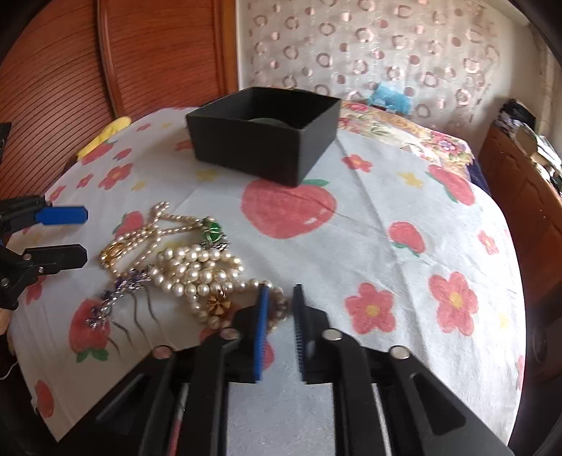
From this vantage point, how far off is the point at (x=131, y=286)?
About 11.8 cm
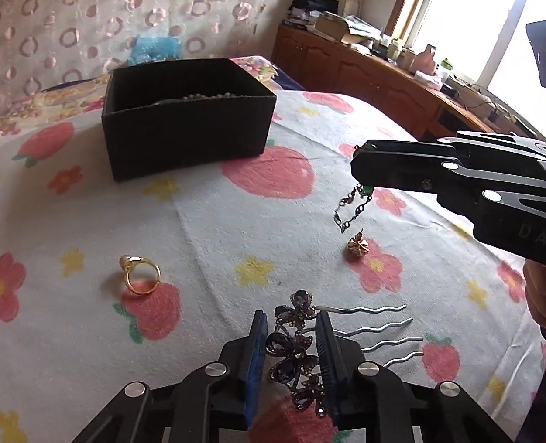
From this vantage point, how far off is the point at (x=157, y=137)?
About 17.1 cm
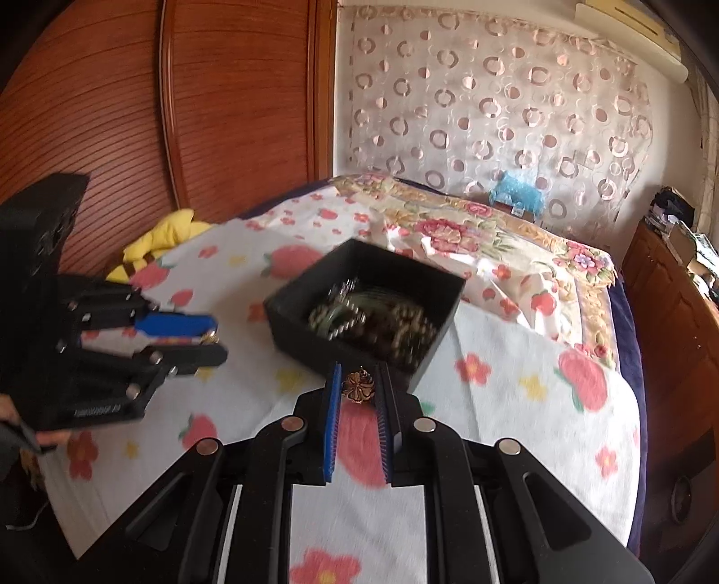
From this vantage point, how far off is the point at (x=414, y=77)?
About 145.8 cm
